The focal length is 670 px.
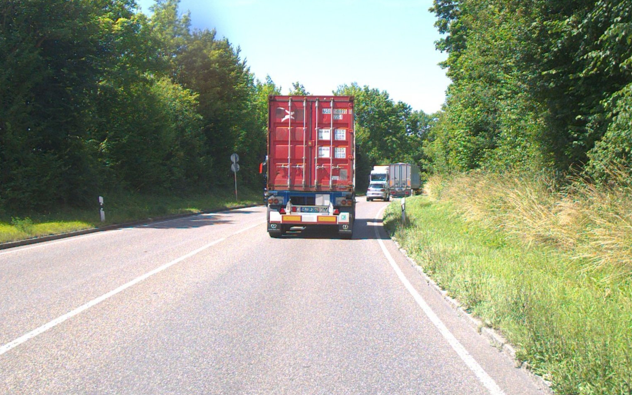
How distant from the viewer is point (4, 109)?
74.6 ft

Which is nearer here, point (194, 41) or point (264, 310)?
point (264, 310)

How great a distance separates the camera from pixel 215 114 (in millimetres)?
51199

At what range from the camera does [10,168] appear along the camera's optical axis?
78.4 ft

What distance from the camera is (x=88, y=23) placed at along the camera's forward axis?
2611 centimetres

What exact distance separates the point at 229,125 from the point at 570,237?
1732 inches

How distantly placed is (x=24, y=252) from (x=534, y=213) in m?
10.4

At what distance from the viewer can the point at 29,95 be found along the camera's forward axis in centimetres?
2623

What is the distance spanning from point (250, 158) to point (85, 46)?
33.9 metres

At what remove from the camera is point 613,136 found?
13.0m

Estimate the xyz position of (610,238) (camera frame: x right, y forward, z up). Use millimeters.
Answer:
(4144, 9432, -557)

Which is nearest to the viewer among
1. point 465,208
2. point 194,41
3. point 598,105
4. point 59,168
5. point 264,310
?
point 264,310

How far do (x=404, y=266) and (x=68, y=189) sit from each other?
1984 cm

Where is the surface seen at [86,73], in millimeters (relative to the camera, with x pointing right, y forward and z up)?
(-9403, 27497, 4858)

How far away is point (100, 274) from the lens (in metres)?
10.4

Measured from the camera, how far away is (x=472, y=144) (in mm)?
28013

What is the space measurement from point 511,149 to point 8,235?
591 inches

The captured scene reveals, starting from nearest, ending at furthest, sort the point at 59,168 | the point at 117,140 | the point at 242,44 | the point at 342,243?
the point at 342,243, the point at 59,168, the point at 117,140, the point at 242,44

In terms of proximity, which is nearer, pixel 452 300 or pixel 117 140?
pixel 452 300

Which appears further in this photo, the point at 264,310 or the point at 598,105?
the point at 598,105

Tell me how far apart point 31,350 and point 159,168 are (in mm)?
34880

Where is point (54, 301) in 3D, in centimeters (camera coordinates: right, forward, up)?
(-310, 801, -118)

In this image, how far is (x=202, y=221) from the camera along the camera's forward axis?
76.6 ft
